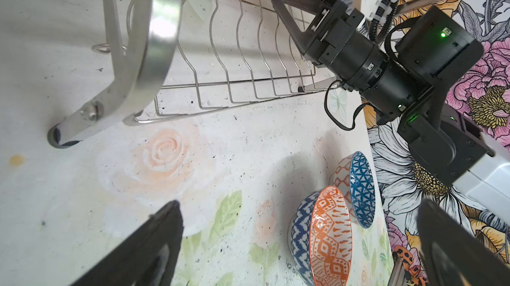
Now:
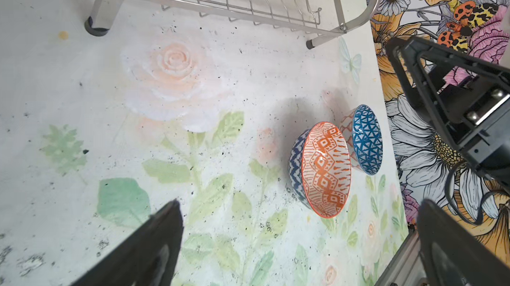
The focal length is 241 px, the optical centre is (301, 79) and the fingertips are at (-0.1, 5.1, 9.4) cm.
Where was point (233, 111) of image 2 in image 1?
[231, 192]
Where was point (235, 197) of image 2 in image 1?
out of view
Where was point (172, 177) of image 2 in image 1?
out of view
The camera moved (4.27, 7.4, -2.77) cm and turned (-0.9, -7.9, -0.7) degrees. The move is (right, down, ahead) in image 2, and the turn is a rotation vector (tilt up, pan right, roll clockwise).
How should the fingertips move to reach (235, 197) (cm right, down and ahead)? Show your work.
In image 1: out of view, so can't triangulate
Depth by eye ≈ 27.7 cm
Right of the camera ≈ -7.6 cm
Down from the camera ≈ 12.8 cm
From the fingertips = (right, down, depth) − fingertips = (-7.6, 12.8, 27.7) − (-0.1, 5.1, 9.4) = (-7.5, 7.7, 18.3) cm
Between the fingers? no
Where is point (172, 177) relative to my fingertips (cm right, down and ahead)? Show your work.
In image 1: out of view, so can't triangulate
Depth by eye ≈ 23.2 cm
Right of the camera ≈ -12.4 cm
Down from the camera ≈ 8.9 cm
From the fingertips = (right, down, depth) − fingertips = (-12.4, 8.9, 23.2) − (-0.1, 5.1, 9.4) = (-12.3, 3.8, 13.8) cm
Between the fingers? no
